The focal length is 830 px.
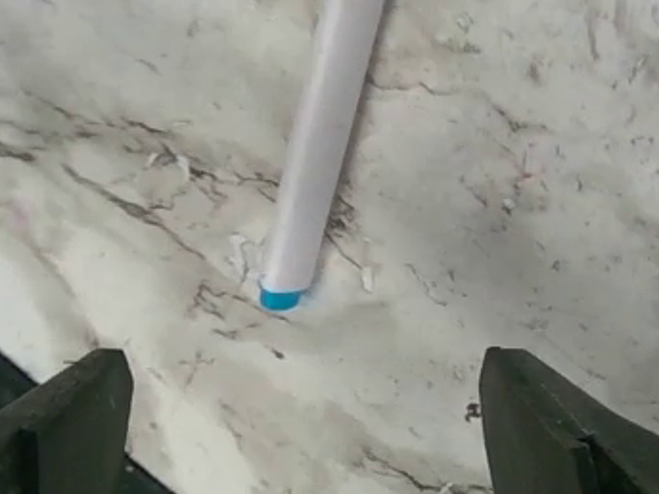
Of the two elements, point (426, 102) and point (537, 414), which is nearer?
point (537, 414)

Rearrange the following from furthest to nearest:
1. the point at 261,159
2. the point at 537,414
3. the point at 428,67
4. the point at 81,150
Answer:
the point at 81,150 → the point at 261,159 → the point at 428,67 → the point at 537,414

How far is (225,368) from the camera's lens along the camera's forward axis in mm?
232

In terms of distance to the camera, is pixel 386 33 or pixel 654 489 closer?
pixel 654 489

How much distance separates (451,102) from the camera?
179mm

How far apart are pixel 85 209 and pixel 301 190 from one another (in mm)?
72

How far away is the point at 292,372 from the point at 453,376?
4.5 cm

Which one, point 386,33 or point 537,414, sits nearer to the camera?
point 537,414

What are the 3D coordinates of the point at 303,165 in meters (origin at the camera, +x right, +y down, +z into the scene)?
(-0.006, -0.019, 0.191)

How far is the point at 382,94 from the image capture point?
7.27 inches

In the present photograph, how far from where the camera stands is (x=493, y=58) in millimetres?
172

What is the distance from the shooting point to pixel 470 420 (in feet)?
0.67

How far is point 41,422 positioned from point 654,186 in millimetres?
124

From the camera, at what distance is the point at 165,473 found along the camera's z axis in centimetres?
25.6

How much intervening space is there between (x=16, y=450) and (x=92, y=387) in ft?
0.09

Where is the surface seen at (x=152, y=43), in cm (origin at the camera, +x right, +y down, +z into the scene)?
(-4.3, -5.0, 20.4)

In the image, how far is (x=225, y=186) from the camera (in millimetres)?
210

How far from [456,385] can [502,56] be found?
80 millimetres

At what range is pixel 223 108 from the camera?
203mm

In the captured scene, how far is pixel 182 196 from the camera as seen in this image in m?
0.22

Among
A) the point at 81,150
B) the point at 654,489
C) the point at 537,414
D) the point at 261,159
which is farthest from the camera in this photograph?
the point at 81,150

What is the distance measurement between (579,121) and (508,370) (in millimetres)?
63

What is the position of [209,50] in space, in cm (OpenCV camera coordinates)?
(-2.8, -4.6, 19.8)
